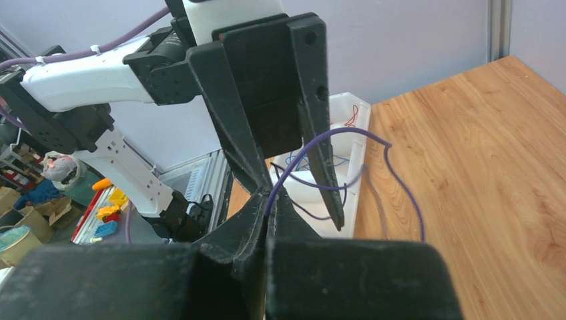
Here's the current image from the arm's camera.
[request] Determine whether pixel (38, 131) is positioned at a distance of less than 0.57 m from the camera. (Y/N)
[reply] Y.
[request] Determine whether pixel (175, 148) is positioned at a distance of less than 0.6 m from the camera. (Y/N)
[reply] N.
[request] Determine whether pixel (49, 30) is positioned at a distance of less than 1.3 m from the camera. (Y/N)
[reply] Y.
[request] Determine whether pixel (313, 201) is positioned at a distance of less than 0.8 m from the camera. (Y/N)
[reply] Y.
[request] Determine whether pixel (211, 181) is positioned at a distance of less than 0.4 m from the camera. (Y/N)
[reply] N.
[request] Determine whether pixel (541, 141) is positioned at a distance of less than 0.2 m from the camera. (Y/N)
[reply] N.
